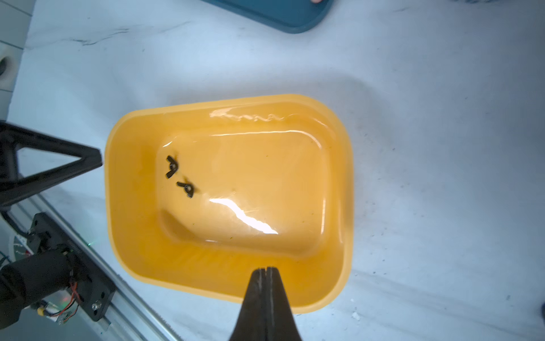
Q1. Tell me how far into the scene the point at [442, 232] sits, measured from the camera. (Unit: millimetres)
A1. 176 mm

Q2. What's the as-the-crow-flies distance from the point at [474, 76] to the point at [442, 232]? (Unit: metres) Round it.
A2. 0.13 m

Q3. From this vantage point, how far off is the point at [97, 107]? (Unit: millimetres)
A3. 288 mm

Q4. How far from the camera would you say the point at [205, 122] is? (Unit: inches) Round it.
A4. 8 in

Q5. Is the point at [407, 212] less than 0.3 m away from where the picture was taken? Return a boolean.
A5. true

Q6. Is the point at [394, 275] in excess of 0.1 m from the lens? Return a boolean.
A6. true

